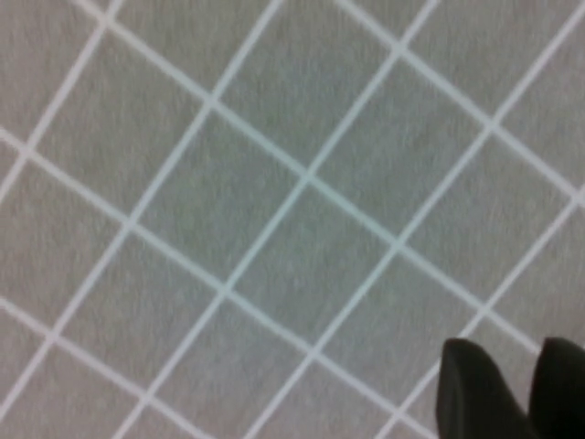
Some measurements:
How long would a straight line from the point at x=324, y=189 to the point at x=48, y=303 be?
a) 6.6 centimeters
b) 10.1 centimeters
c) 4.3 centimeters
d) 2.8 centimeters
b) 10.1 centimeters
Looking at this photo, would you say the point at x=234, y=26 is nearer to the camera than the point at x=342, y=401?
a) Yes
b) No
a) Yes
the depth at the point at x=324, y=189?
a) 26.3 centimeters
b) 37.5 centimeters
c) 18.5 centimeters
c) 18.5 centimeters
What's the camera's distance to the point at x=145, y=45?
a) 17.4 centimeters
b) 8.5 centimeters
c) 35.9 centimeters
d) 4.1 centimeters
a) 17.4 centimeters
